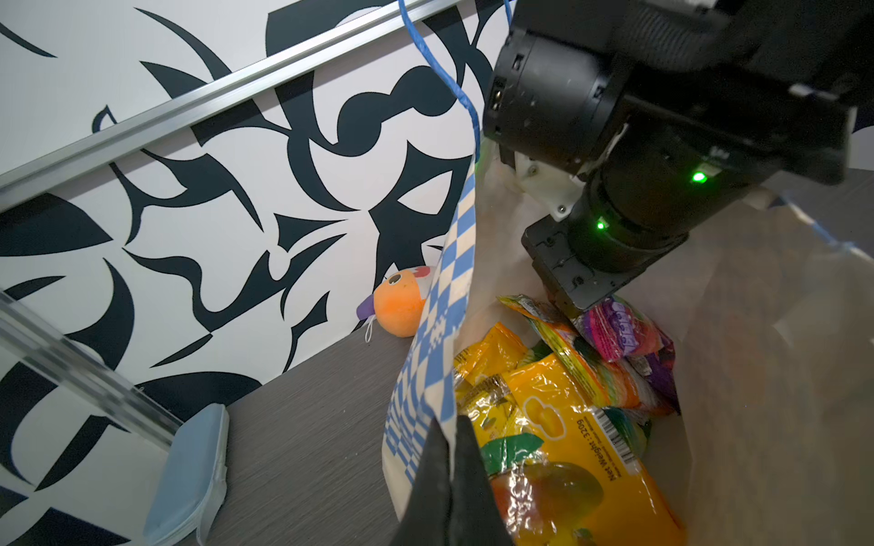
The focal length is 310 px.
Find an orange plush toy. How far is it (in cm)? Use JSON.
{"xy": [396, 302], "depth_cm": 45.2}
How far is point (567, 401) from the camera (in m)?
0.226
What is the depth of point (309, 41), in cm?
41.9
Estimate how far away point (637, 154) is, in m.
0.138
